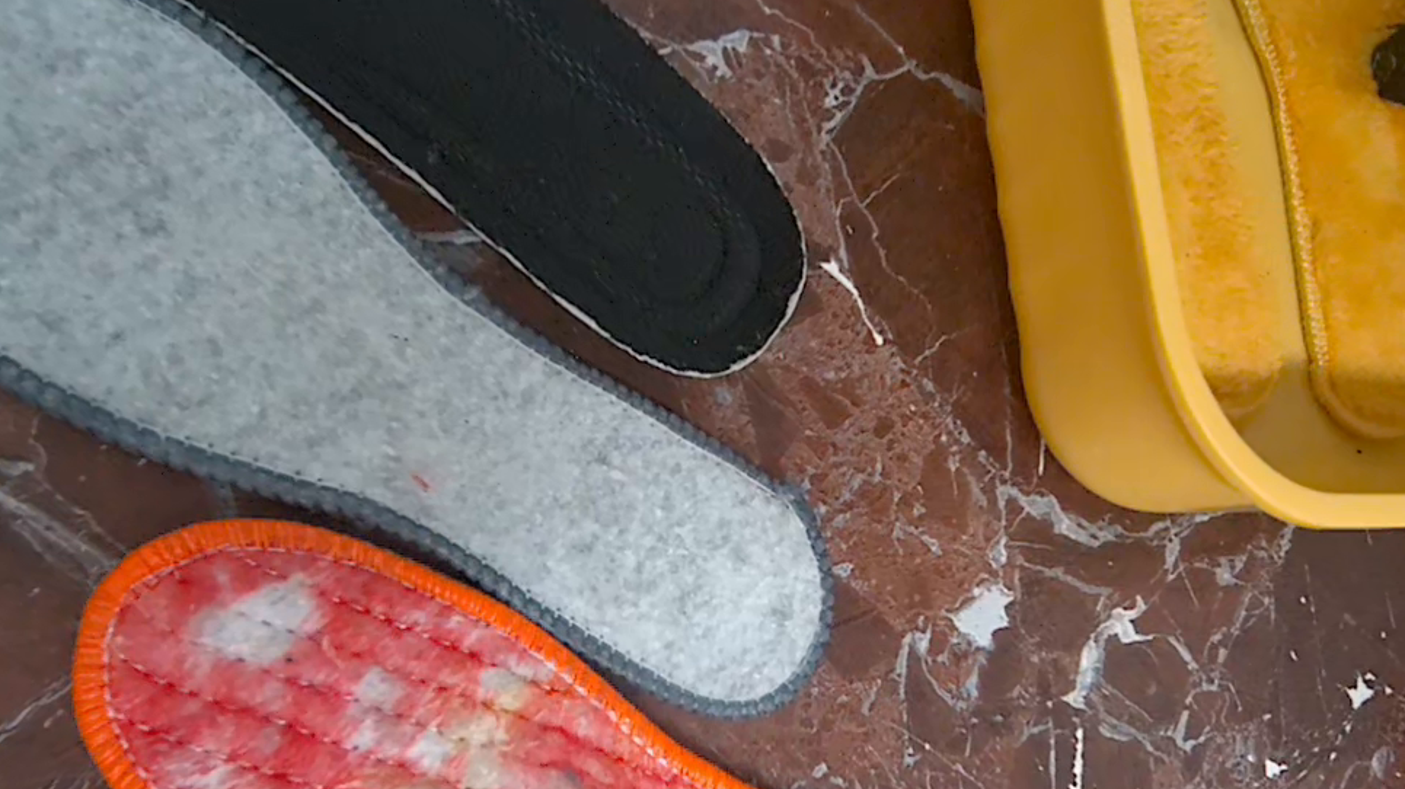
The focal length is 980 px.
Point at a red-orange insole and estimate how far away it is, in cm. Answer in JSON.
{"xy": [366, 750], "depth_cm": 20.4}
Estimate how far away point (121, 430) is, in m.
0.196
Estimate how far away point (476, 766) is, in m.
0.212
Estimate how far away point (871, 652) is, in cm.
26.2
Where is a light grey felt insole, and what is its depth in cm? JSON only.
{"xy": [35, 155], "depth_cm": 19.5}
